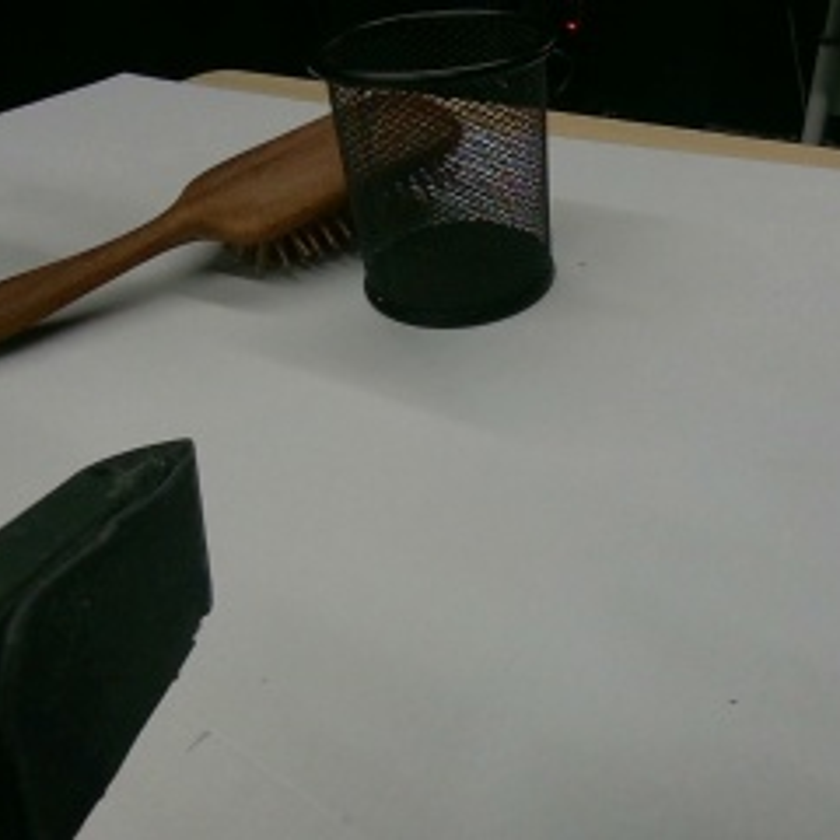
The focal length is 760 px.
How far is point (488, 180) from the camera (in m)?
0.271
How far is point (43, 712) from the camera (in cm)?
6.0
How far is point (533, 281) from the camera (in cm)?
30.9
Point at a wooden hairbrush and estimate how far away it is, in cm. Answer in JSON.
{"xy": [260, 204], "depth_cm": 32.5}
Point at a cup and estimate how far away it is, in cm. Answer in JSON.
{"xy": [435, 75], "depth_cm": 24.1}
